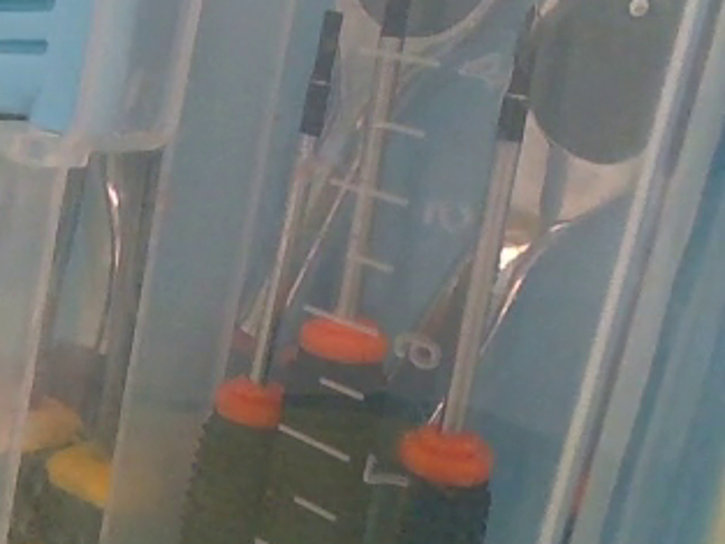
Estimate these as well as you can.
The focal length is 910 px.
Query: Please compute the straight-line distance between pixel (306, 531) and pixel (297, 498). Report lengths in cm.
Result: 0.4
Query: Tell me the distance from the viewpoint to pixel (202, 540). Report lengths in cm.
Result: 12.7
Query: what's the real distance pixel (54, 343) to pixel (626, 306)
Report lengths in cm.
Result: 8.5
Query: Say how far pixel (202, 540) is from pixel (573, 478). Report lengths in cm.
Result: 5.2
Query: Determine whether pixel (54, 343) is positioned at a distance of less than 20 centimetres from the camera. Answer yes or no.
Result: Yes.
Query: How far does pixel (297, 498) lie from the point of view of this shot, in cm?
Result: 12.2
